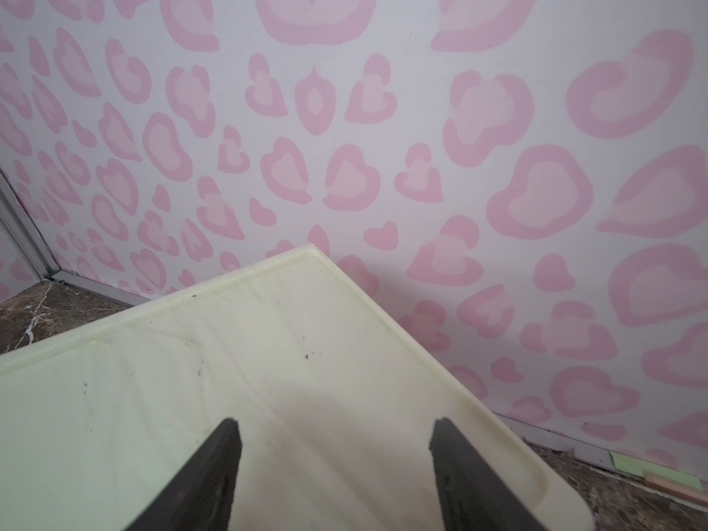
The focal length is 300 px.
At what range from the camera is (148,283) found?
49.1 cm

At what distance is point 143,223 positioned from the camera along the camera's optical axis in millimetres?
418

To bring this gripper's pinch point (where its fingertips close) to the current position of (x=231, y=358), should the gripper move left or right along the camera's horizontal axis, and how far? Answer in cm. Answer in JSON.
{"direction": "left", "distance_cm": 6.3}

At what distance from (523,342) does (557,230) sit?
0.392 feet

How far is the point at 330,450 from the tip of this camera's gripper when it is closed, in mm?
56

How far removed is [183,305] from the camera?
0.178 meters

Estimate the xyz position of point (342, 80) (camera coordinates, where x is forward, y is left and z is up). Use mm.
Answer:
(253, 11, 146)

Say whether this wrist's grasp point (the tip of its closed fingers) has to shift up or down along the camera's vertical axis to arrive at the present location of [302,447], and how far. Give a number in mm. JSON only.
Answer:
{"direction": "down", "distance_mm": 30}

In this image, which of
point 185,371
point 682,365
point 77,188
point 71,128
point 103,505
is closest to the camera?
point 103,505

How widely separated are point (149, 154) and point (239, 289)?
27.8cm

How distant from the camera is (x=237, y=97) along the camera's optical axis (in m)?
0.287

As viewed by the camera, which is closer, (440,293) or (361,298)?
(361,298)

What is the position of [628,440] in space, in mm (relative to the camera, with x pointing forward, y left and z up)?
(343, -296, -178)

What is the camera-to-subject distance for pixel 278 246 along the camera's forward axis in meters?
0.362

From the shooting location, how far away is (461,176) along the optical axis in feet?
0.859

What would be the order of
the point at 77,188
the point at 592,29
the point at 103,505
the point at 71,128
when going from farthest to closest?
1. the point at 77,188
2. the point at 71,128
3. the point at 592,29
4. the point at 103,505

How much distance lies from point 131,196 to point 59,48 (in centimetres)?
16.4

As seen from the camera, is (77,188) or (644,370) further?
(77,188)

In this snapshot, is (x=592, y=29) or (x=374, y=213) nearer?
(x=592, y=29)

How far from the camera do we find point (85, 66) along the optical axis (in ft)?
1.045

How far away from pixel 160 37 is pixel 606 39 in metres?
0.365

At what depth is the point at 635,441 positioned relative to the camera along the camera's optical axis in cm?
34.1

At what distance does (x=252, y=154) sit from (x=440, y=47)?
196 millimetres

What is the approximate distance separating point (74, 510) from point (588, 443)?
0.465m

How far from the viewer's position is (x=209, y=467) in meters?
0.071

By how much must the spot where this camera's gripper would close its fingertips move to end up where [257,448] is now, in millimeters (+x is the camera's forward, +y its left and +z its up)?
(40, 39, -28)

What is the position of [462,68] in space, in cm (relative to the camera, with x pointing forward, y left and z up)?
(22.6, -7.9, 13.5)
